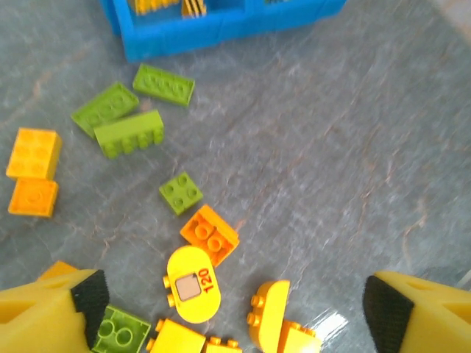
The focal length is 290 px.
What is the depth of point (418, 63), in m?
0.46
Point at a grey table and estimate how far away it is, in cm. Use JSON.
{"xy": [353, 147], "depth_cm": 37.2}
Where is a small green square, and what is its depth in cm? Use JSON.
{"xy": [182, 193], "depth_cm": 28.3}
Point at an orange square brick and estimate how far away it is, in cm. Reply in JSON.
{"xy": [210, 234], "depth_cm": 27.0}
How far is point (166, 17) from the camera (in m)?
0.37
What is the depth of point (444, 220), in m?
0.36
